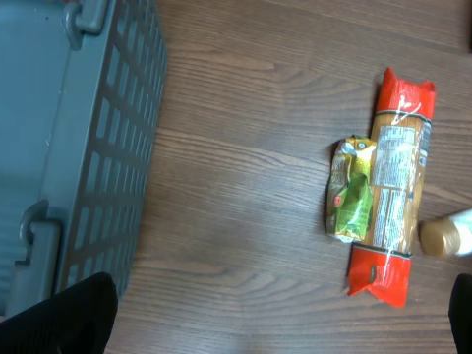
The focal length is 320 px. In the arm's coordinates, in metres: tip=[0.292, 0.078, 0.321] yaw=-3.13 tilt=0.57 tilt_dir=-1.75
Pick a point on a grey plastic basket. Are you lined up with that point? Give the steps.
Grey plastic basket: at (29, 185)
Spot straight below the gripper: (246, 228)
Gap right in the picture ≈ -0.272 m
Gap up in the picture ≈ 0.051 m
Picture right, in the arm's axes = (cos(yaw), sin(yaw)) = (cos(-3.13), sin(-3.13)) = (-1.000, -0.012)
Picture up, in the arm's axes = (-sin(yaw), cos(yaw)) = (0.012, -1.000)
Move = gap right × picture right + gap up × picture up = -0.272 × (-1.000, -0.012) + 0.051 × (0.012, -1.000) = (0.273, -0.048) m
Goal = tip + move = (0.292, 0.078) + (0.273, -0.048) = (0.565, 0.030) m
Distance to move = √(0.273² + (-0.048)²) = 0.277 m
Lined up (within 0.02 m)? 0.277 ≥ 0.02, so no
